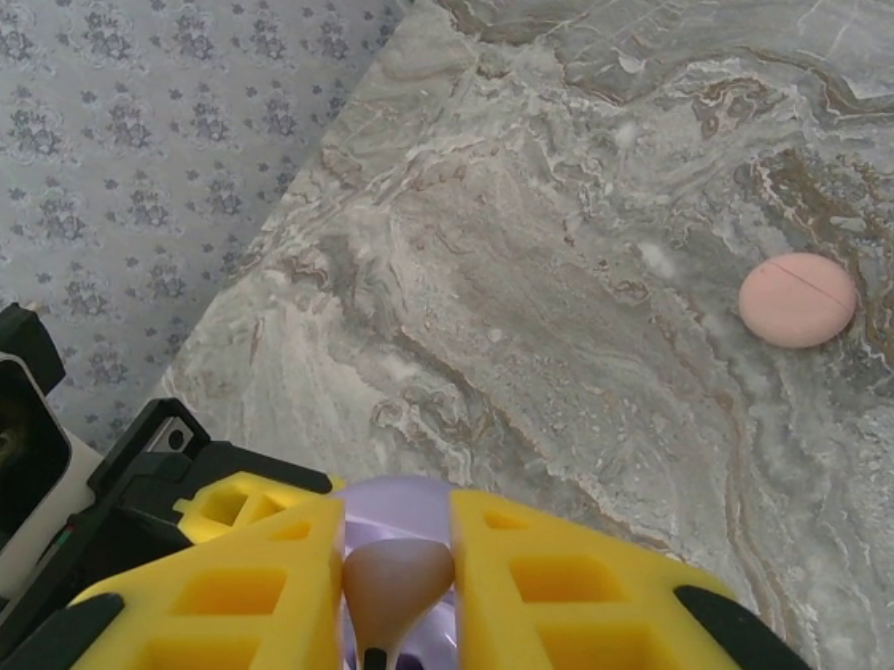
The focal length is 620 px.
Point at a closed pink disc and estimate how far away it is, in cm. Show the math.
Position in the image: (797, 296)
Edge pixels: (798, 252), (798, 347)
Size in pixels = 347 - 252 = 95 px
Physical size ≈ 4.9 cm
Distance = focal length · physical size / size in pixels = 620 · 4.9 / 95 = 32.0 cm
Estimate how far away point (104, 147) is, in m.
0.63
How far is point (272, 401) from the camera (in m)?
0.54
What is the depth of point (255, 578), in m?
0.07
